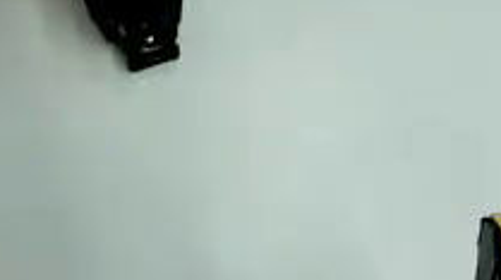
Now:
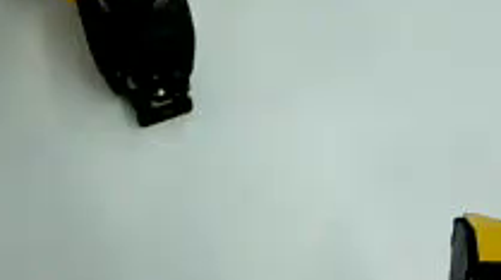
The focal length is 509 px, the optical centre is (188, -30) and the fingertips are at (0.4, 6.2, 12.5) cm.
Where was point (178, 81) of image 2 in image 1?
[167, 30]
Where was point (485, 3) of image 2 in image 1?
out of view
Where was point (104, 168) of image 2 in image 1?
[92, 117]
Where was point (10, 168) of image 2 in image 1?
[3, 115]
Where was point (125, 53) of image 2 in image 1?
[117, 2]
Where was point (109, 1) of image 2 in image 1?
out of view
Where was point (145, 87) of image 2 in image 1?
[135, 34]
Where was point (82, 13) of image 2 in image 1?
out of view
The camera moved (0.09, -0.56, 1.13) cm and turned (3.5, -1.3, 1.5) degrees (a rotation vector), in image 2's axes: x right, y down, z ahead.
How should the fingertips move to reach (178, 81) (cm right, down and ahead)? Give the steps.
Match in image 1: (167, 30)
Lens distortion: too large to triangulate
Estimated depth ≈ 20.4 cm
Right of the camera ≈ -0.4 cm
Down from the camera ≈ 4.6 cm
Offset = (right, down, depth) − fingertips = (-0.4, 4.6, 20.4) − (0.4, 6.2, 12.5) = (-0.8, -1.6, 7.9) cm
Between the fingers? no
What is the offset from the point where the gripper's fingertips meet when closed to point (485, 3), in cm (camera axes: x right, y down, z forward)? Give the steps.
Match in image 1: out of view, so can't triangulate
Estimated depth ≈ 23.6 cm
Right of the camera ≈ 15.7 cm
Down from the camera ≈ 1.8 cm
Offset = (right, down, depth) − fingertips = (15.7, 1.8, 23.6) − (0.4, 6.2, 12.5) = (15.3, -4.4, 11.1) cm
Between the fingers? no
